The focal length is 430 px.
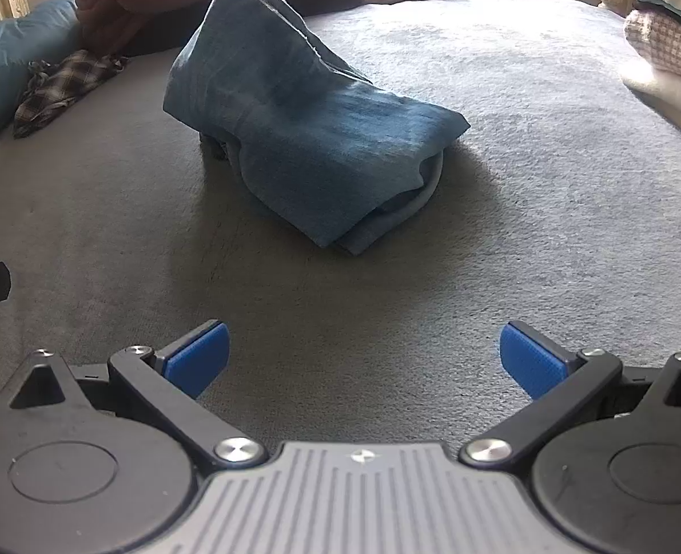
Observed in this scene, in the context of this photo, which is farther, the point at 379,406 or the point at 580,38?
the point at 580,38

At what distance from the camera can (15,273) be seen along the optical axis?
0.344 m

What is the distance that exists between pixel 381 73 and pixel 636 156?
0.339m

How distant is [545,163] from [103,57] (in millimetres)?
869

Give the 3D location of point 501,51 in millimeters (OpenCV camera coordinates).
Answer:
(244, -345, 553)

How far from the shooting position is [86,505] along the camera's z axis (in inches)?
1.81

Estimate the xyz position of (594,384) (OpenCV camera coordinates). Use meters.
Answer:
(0.054, 0.024, 0.078)

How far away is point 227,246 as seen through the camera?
0.324 metres

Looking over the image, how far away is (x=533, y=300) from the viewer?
249 mm

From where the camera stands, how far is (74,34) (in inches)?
30.74

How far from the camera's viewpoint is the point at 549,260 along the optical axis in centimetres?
26.9

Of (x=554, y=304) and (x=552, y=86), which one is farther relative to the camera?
(x=552, y=86)

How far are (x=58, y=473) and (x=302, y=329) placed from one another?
0.693 feet

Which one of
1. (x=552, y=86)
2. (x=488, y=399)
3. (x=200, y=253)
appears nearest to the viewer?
(x=488, y=399)

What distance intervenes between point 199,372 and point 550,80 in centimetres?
54.7

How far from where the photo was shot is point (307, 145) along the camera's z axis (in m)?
0.280

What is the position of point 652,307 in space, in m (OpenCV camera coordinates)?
(0.204, 0.022, 0.225)

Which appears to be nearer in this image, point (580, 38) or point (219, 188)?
point (219, 188)

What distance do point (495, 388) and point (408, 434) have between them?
0.176 feet

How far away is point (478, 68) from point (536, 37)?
0.730 feet

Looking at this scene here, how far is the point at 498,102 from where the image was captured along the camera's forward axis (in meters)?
0.432

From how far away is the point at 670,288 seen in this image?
230 millimetres

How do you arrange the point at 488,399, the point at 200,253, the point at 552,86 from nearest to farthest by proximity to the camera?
the point at 488,399 → the point at 200,253 → the point at 552,86
